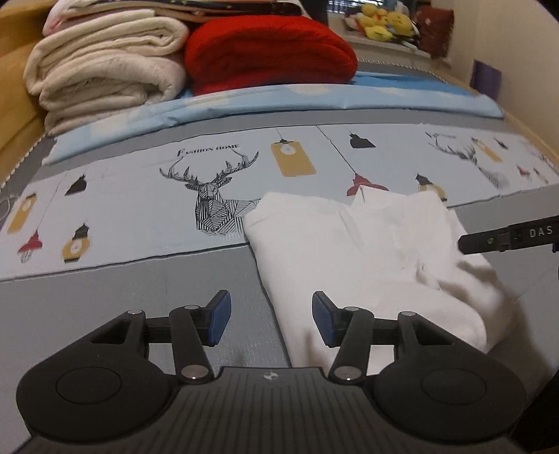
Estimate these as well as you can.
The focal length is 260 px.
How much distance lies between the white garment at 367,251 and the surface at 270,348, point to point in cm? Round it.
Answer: 15 centimetres
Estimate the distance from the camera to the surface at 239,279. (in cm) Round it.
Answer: 31 centimetres
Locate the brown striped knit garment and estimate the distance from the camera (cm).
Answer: not in view
